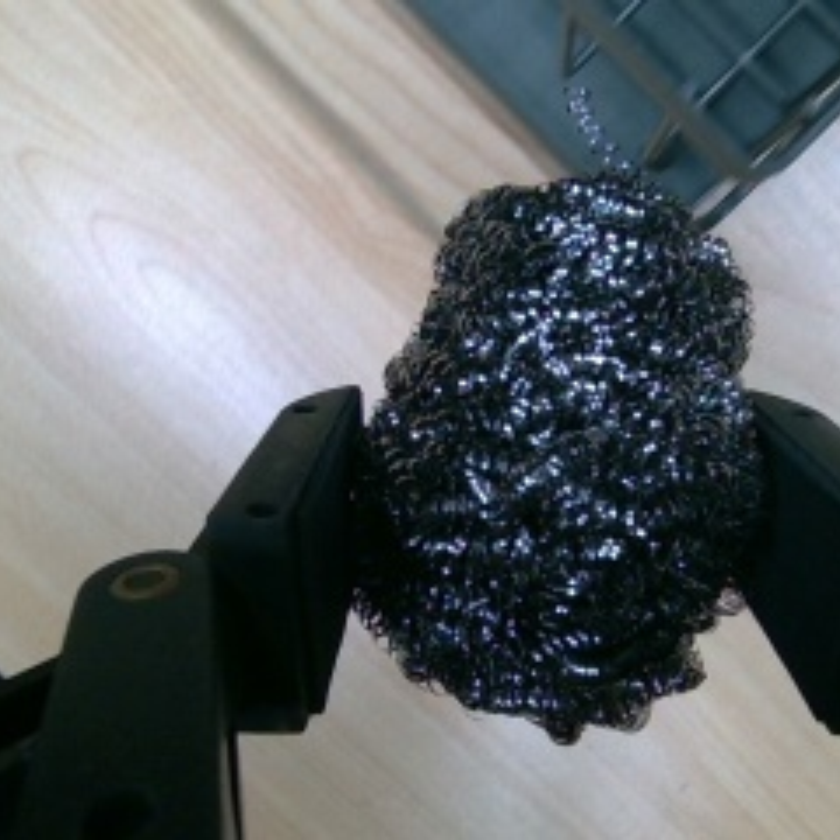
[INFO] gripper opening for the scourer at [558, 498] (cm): 4.5
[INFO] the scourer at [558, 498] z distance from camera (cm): 7.8
